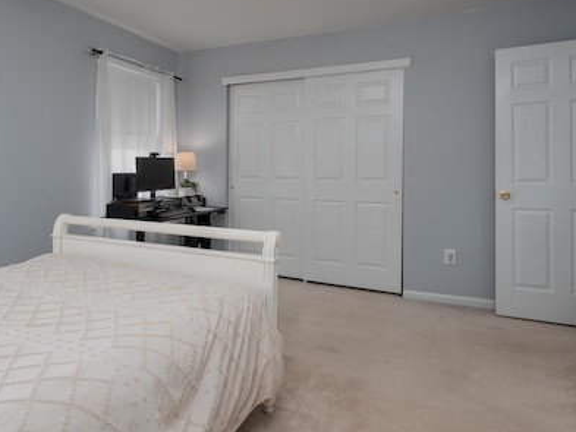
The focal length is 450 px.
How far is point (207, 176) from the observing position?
5.16 meters

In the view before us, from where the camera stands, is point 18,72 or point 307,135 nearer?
point 18,72

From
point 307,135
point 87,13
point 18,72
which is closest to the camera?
point 18,72

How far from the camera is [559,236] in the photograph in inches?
141

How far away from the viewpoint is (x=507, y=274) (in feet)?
12.2

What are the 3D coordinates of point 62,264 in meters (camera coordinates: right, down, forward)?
(-1.11, 0.24, 2.14)

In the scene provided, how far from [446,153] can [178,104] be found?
9.57ft

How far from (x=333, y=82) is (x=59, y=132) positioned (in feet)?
8.37

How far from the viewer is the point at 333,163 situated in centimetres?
460

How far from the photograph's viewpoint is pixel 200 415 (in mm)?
1305

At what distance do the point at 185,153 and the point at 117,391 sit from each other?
13.9ft

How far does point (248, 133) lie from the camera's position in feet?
16.4

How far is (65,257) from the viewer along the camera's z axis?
90.1 inches

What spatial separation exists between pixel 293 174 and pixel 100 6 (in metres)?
2.30

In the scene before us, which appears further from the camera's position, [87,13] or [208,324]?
[87,13]

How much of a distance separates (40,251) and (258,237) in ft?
7.63

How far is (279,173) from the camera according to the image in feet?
16.0

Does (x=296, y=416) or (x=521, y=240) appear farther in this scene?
(x=521, y=240)

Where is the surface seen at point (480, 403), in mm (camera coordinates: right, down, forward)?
(921, 909, 2204)

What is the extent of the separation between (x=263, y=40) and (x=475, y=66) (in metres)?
2.05

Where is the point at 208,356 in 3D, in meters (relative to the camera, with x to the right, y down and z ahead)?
(-0.26, 0.46, 1.43)

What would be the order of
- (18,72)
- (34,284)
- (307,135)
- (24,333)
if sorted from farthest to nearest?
(307,135), (18,72), (34,284), (24,333)

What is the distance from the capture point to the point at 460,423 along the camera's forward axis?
6.57 ft
